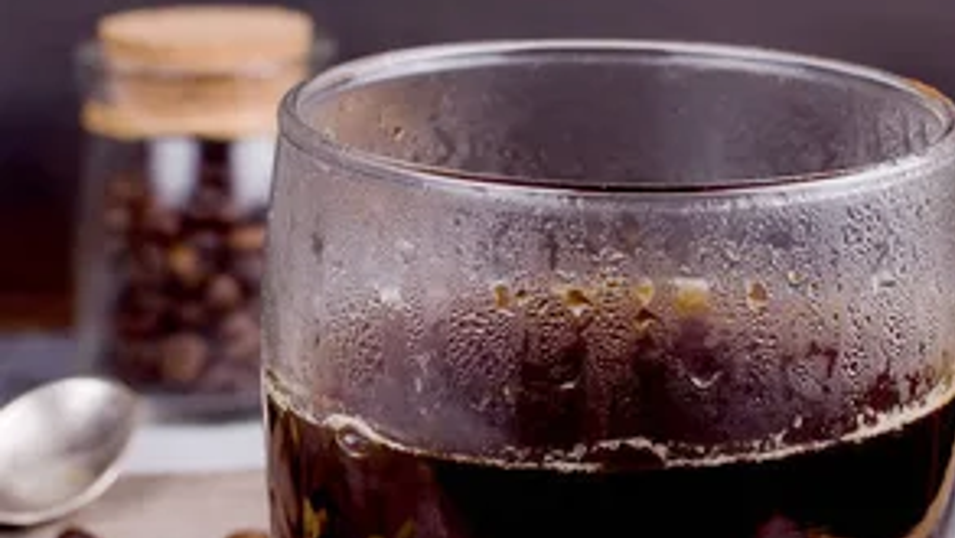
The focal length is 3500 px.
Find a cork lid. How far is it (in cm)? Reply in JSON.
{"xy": [197, 70], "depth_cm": 65.6}
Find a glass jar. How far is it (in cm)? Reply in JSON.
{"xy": [180, 197], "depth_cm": 66.0}
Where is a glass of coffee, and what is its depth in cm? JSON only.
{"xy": [611, 461], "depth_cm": 39.4}
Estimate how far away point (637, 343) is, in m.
0.40
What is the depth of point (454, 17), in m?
0.79
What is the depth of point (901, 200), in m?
0.41
